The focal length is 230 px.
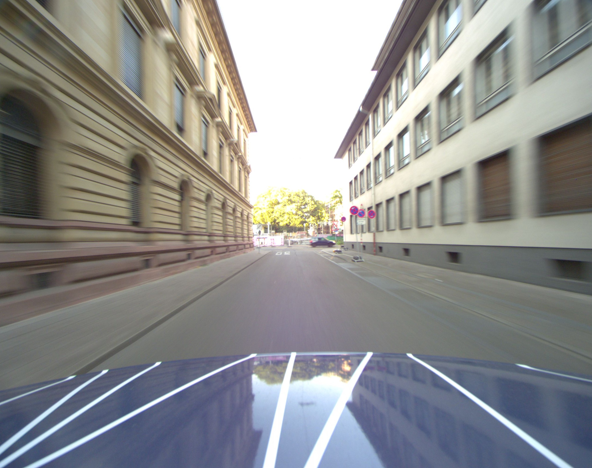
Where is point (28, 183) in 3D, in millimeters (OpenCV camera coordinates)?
(-5837, -1103, 4894)

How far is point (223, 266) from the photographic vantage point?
1307 cm

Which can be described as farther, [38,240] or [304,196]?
[304,196]

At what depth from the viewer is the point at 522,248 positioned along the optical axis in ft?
20.1

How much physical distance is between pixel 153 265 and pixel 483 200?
11635 millimetres

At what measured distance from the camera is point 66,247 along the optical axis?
16.8 feet

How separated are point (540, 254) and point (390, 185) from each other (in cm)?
917

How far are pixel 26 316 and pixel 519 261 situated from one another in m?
11.3

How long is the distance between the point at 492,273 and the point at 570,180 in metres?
3.08

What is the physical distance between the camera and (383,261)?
551 inches

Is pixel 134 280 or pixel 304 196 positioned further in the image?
pixel 304 196

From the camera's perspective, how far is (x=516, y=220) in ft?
20.6

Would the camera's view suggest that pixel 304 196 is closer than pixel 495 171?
No

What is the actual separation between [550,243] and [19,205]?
1252cm

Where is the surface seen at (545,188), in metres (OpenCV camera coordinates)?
(6.24, -1.12, 5.71)

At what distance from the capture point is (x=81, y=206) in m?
5.57

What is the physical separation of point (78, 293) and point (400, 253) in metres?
13.7

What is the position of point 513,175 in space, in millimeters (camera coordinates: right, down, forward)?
(6072, -1611, 6382)

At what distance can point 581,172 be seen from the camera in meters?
5.05

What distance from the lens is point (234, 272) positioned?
36.9 feet

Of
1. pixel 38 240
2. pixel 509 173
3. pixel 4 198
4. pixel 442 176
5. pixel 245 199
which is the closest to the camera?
pixel 4 198

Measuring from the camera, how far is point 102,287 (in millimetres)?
5790

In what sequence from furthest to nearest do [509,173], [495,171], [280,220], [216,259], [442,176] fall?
[280,220], [216,259], [442,176], [495,171], [509,173]
